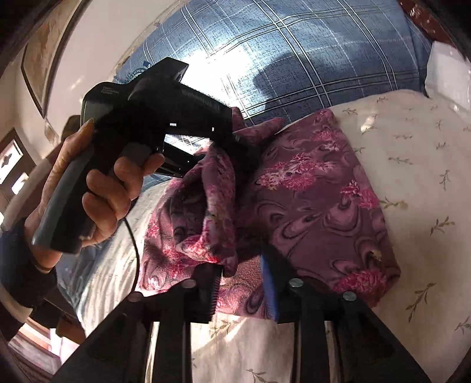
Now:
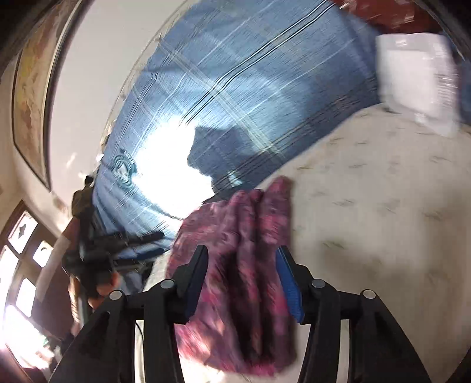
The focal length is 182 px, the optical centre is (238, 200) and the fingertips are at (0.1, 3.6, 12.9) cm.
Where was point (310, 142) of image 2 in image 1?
[357, 96]
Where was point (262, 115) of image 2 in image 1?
[319, 57]
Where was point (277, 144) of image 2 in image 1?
[326, 86]
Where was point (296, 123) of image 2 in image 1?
[350, 75]
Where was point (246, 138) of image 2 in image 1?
[298, 71]
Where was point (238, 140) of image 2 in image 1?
[289, 70]
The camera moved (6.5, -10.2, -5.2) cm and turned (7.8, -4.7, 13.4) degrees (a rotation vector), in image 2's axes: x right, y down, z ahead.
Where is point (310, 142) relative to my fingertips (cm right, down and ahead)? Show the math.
Same point in image 1: (357, 96)
Lens distortion: too large to triangulate
Estimated depth ≈ 30.8 cm
Right of the camera ≈ 13.4 cm
Down from the camera ≈ -10.9 cm
From the fingertips = (right, down, depth) − fingertips = (13.4, -10.9, 30.8) − (0.1, 3.6, 12.9) = (13.3, -14.5, 17.9) cm
Would the fingertips close on that exact spot? no
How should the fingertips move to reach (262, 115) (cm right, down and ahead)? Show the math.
Same point in image 1: (319, 57)
Lens distortion: too large to triangulate
Estimated depth ≈ 30.9 cm
Right of the camera ≈ 4.4 cm
Down from the camera ≈ -15.7 cm
From the fingertips = (right, down, depth) − fingertips = (4.4, -15.7, 30.9) − (0.1, 3.6, 12.9) = (4.3, -19.3, 18.0) cm
Would the fingertips close on that exact spot? no
